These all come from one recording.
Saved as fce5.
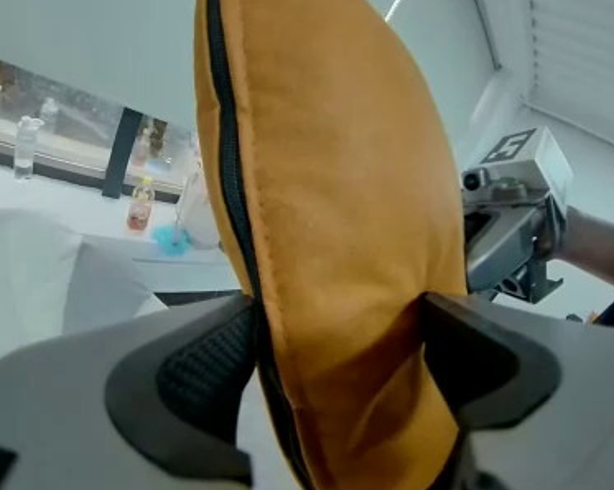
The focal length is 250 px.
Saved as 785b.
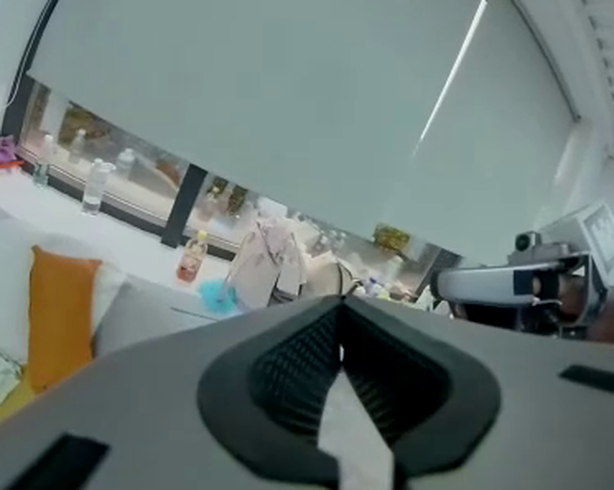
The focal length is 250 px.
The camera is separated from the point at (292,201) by 42 inches.
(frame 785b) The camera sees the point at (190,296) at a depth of 37 inches.
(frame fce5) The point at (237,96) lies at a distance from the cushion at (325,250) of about 2 inches.
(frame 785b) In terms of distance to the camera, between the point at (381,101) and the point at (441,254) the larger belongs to the point at (441,254).
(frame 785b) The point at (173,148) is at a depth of 34 inches.
